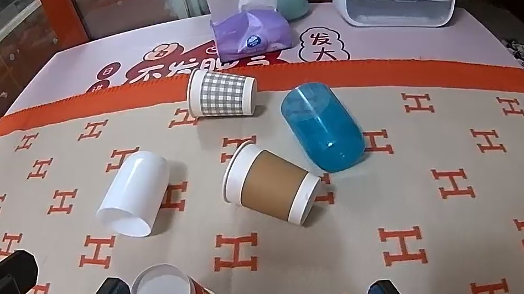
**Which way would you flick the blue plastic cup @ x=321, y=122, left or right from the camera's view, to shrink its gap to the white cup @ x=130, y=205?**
left

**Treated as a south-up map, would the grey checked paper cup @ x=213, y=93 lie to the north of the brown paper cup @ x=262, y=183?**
no

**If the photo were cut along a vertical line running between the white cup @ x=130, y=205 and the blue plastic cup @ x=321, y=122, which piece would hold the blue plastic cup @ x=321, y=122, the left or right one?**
right

